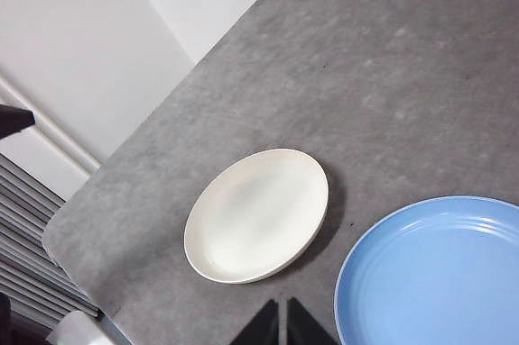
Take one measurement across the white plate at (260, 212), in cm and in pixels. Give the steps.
Physical size ≈ 19.6 cm
Edge pixels: (200, 273), (314, 159)
Apparent size = √((314 - 200)² + (273 - 159)²) = 161 px
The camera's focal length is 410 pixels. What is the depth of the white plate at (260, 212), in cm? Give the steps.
Distance from the camera = focal length × physical size / apparent size = 410 × 19.6 / 161 = 49.9 cm
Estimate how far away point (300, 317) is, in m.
0.108
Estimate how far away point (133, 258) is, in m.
0.591
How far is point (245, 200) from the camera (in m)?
0.554
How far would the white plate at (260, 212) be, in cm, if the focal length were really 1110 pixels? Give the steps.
Distance from the camera = focal length × physical size / apparent size = 1110 × 19.6 / 161 = 135.1 cm
